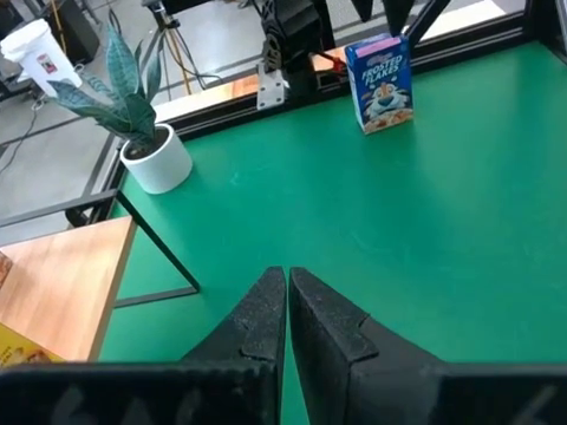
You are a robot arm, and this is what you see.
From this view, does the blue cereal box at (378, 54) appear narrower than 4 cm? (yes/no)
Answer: no
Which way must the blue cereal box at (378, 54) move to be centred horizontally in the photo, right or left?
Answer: left
